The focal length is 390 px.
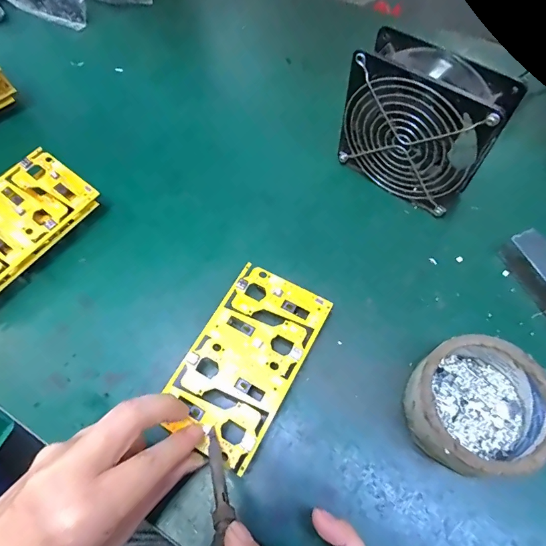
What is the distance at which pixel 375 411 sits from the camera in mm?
287

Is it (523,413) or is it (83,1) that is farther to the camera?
(83,1)

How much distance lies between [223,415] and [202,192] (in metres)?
0.216

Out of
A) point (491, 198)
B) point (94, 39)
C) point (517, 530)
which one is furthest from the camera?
point (94, 39)

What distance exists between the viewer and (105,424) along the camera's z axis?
0.212 m

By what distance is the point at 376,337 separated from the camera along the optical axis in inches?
12.29

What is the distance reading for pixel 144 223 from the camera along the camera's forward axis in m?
0.372

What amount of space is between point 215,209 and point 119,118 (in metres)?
0.176

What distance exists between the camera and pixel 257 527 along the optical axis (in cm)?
25.5

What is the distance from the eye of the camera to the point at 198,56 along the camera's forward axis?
47.4cm

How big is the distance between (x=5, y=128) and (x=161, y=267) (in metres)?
0.276

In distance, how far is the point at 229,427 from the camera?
0.271 m

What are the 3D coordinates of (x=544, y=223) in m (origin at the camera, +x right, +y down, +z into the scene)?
(0.245, -0.044, 0.349)

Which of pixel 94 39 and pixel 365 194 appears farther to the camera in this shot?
pixel 94 39

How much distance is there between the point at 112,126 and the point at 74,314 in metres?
0.223

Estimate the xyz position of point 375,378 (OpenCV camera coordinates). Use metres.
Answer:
(0.078, 0.081, 0.297)

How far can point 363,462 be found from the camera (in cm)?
27.4

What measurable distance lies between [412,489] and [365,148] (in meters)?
0.276

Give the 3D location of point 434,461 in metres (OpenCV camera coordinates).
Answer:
(0.113, 0.132, 0.271)

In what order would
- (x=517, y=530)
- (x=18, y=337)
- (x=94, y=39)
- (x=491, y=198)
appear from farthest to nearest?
(x=94, y=39) > (x=491, y=198) > (x=18, y=337) > (x=517, y=530)

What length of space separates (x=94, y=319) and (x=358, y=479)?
0.245 m

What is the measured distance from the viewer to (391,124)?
316 mm
